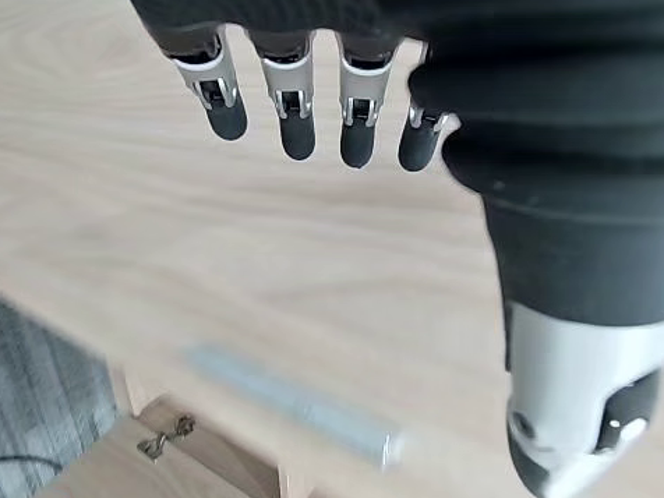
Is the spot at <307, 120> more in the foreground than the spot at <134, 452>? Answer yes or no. Yes.
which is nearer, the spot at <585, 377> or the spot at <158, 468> spot at <585, 377>
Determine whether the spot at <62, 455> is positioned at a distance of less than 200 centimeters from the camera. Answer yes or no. Yes.
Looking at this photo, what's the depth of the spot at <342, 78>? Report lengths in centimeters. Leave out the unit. 15.1
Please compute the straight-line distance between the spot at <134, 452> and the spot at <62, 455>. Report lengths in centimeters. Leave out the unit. 14.4
